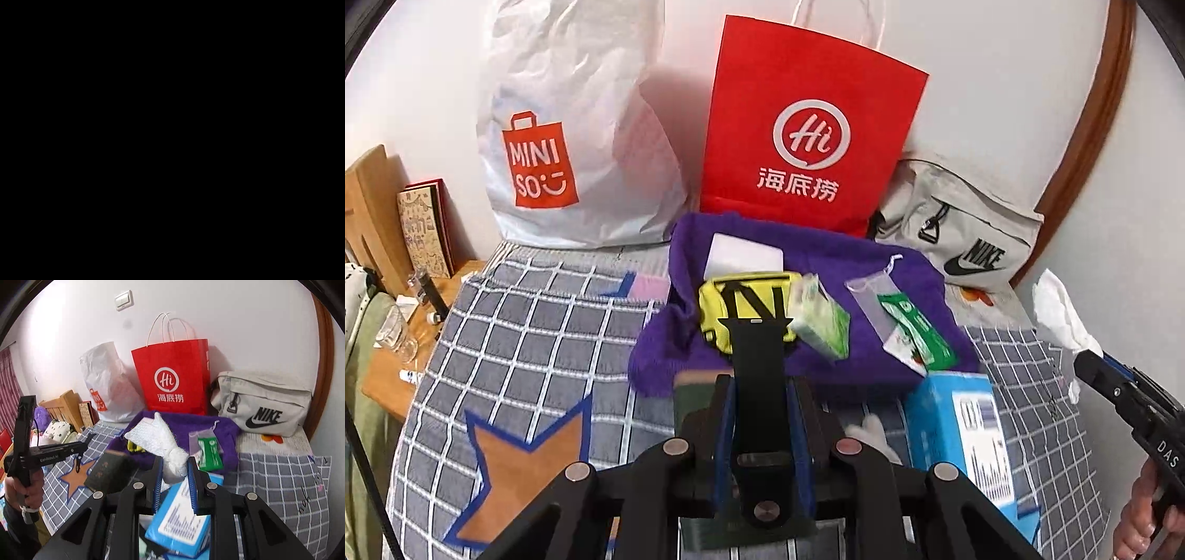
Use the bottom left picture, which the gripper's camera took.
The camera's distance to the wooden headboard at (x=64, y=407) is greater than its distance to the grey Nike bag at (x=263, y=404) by forty-six centimetres.
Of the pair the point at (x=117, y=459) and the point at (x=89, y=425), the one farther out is the point at (x=89, y=425).
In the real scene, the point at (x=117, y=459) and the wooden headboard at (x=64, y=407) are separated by ninety-one centimetres, point to point.
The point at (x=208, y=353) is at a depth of thirty-nine centimetres.
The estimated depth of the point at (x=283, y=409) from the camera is twenty-nine centimetres.
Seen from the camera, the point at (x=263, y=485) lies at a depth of twenty-four centimetres.
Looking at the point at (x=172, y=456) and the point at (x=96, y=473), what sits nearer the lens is the point at (x=172, y=456).
